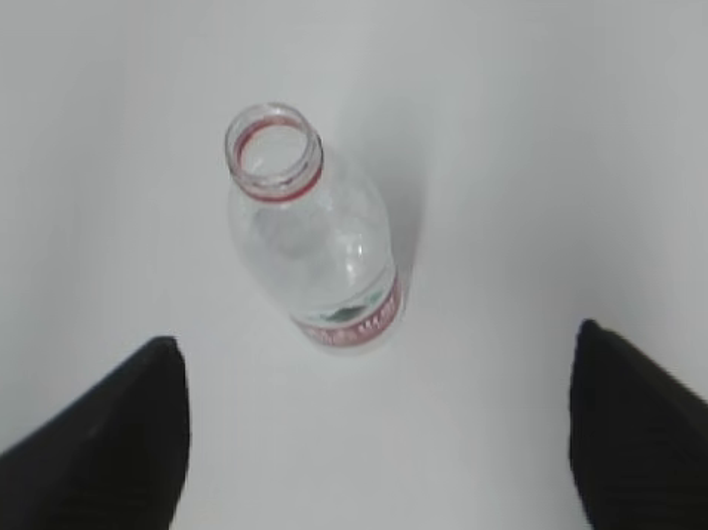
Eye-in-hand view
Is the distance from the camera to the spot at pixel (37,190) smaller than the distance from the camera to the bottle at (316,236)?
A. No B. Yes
A
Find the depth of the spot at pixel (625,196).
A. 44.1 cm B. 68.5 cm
A
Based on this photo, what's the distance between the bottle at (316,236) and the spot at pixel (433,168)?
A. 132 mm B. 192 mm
B
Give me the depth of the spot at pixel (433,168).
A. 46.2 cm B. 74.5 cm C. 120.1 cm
A
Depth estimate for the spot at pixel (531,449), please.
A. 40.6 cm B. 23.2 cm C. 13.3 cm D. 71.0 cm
A
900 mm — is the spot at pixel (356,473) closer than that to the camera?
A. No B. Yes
B
